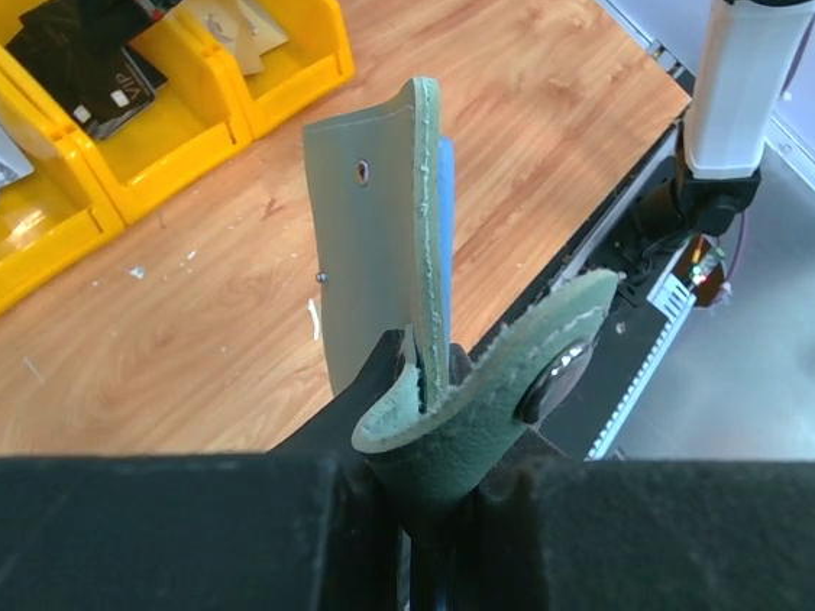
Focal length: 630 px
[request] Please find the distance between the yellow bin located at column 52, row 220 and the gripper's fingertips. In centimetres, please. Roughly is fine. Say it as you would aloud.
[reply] Forty-one centimetres
